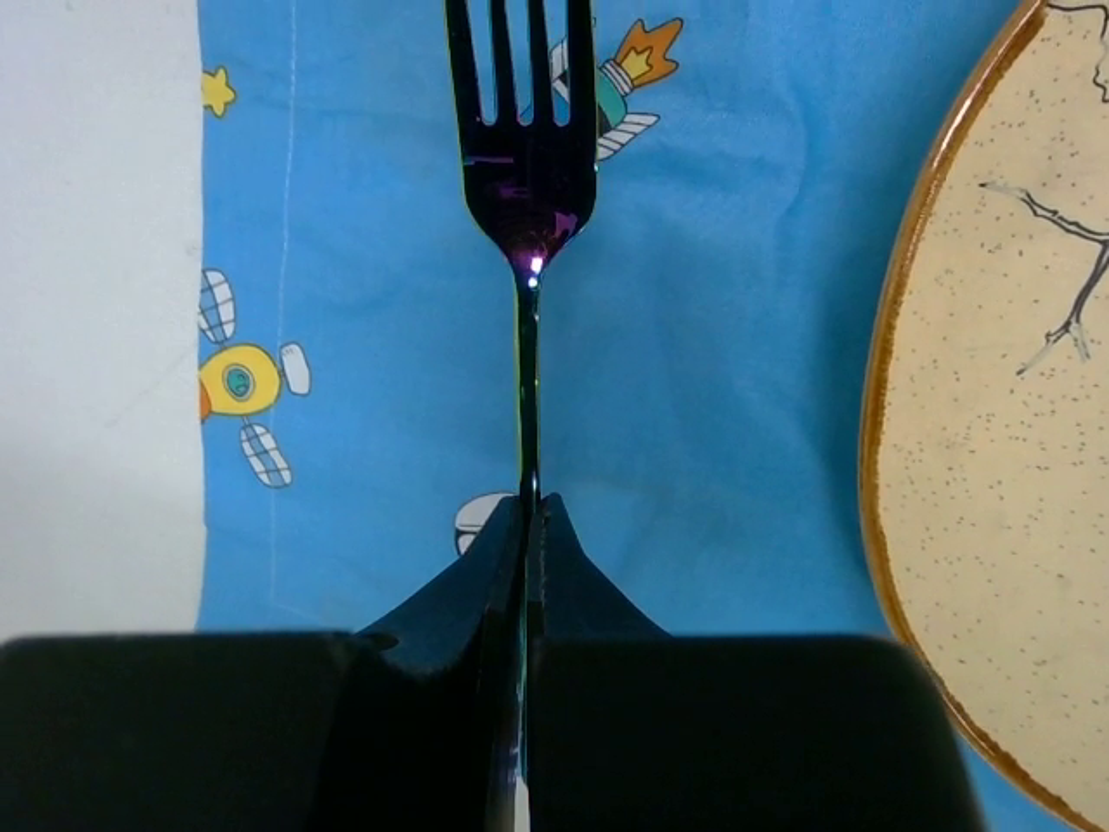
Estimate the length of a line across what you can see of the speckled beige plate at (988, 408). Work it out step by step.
Physical size ~ 13.3 cm
Opposite edges: (985, 59), (985, 753)
Size in pixels = 753 - 59 = 694 px
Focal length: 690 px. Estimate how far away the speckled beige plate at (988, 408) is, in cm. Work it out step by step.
Distance = focal length * physical size / size in pixels = 690 * 13.3 / 694 = 13.2 cm
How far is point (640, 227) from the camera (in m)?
0.156
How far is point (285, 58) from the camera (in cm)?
17.6
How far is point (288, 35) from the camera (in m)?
0.174
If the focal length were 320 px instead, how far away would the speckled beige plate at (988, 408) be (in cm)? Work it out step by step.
Distance = focal length * physical size / size in pixels = 320 * 13.3 / 694 = 6.1 cm
